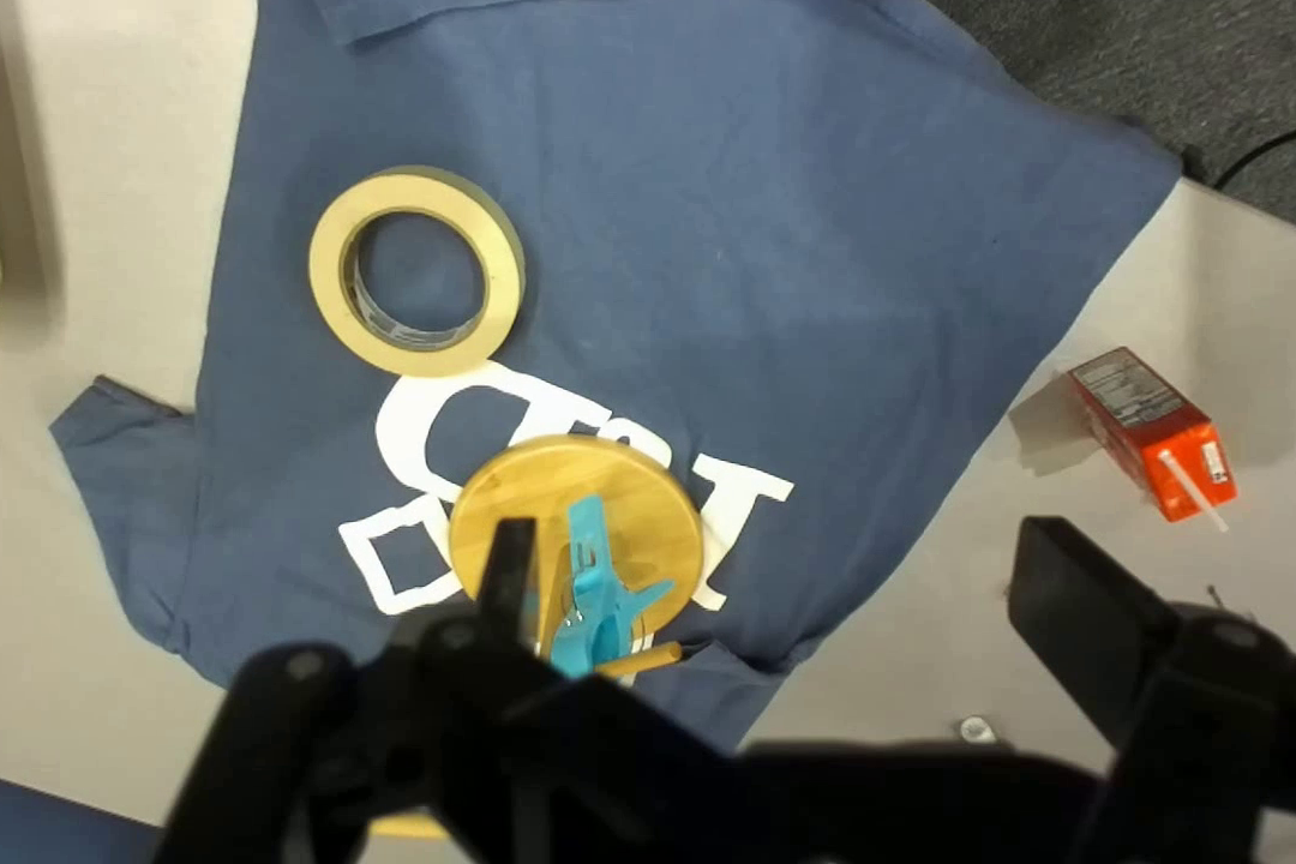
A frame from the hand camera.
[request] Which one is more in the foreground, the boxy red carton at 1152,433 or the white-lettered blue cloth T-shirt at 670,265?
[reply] The boxy red carton, by the look of it.
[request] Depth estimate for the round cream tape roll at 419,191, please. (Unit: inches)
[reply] 17.2 inches or so.
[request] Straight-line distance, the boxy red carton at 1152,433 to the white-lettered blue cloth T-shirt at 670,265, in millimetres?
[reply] Straight line: 247 millimetres.
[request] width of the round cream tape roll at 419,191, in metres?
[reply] That'd be about 0.119 metres.
